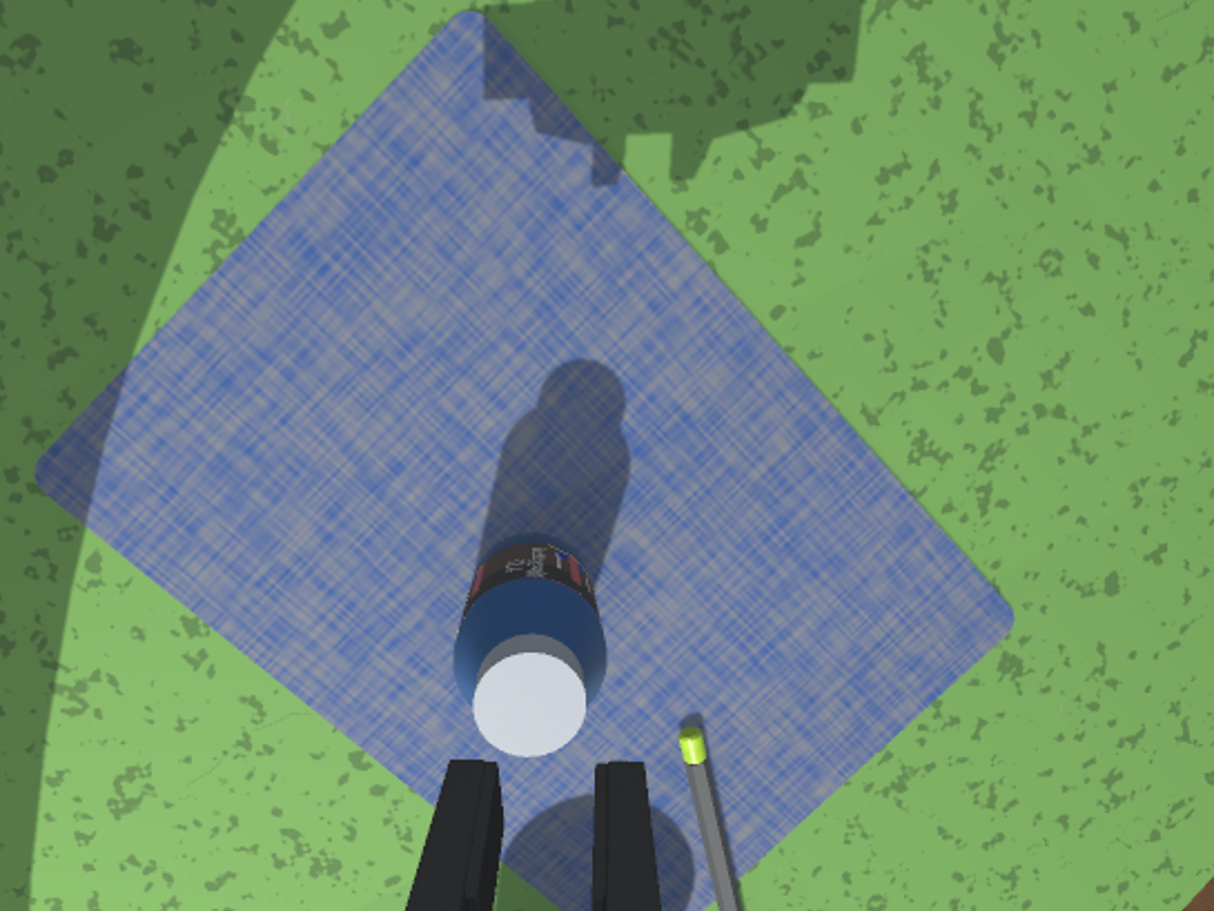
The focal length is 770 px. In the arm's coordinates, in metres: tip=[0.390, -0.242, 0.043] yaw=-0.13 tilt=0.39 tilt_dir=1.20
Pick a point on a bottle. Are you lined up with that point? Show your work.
Bottle: pixel (531, 644)
Going straight down, the gripper lands at: (543, 597)
Gap right in the image ~ -0.004 m
Gap up in the image ~ -0.007 m
Image right, in the arm's axes = (cos(yaw), sin(yaw)) = (cos(-0.13), sin(-0.13)) = (0.992, -0.130)
Image up, in the arm's axes = (-sin(yaw), cos(yaw)) = (0.130, 0.992)
Move = gap right * image right + gap up * image up = -0.004 * (0.992, -0.130) + (-0.007) * (0.130, 0.992) = (-0.005, -0.006) m
Target = tip + move = (0.390, -0.242) + (-0.005, -0.006) = (0.385, -0.248) m
Length of the move = sqrt((-0.005)**2 + (-0.006)**2) = 0.008 m
Lined up (within 0.02 m)? 0.008 < 0.02, so yes
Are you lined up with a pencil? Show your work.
Pencil: pixel (716, 849)
Going straight down, the gripper lands at: (543, 597)
Gap right in the image ~ 0.071 m
Gap up in the image ~ -0.132 m
Image right, in the arm's axes = (cos(yaw), sin(yaw)) = (cos(-0.13), sin(-0.13)) = (0.992, -0.130)
Image up, in the arm's axes = (-sin(yaw), cos(yaw)) = (0.130, 0.992)
Move = gap right * image right + gap up * image up = 0.071 * (0.992, -0.130) + (-0.132) * (0.130, 0.992) = (0.053, -0.140) m
Target = tip + move = (0.390, -0.242) + (0.053, -0.140) = (0.443, -0.382) m
Length of the move = sqrt(0.053**2 + (-0.140)**2) = 0.150 m
Lined up (within 0.02 m)? 0.150 >= 0.02, so no
